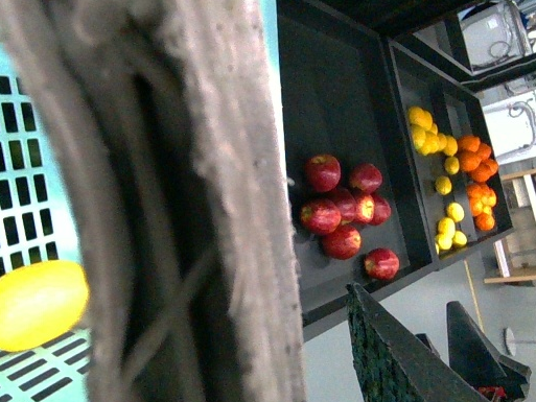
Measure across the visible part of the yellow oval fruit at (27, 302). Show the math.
Actual size ≈ 5.9 cm
Edge pixels: (17, 268), (41, 346)
Apparent size = √((41 − 17)² + (346 − 268)²) = 82 px
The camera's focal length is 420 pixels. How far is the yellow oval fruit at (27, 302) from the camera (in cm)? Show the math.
Distance from the camera = focal length × actual size ÷ apparent size = 420 × 5.9 ÷ 82 = 30.2 cm
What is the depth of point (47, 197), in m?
0.327
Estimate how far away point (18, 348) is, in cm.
29.0
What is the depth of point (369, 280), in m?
0.874
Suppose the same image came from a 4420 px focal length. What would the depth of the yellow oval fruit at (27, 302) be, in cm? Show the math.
Distance from the camera = focal length × actual size ÷ apparent size = 4420 × 5.9 ÷ 82 = 318.0 cm
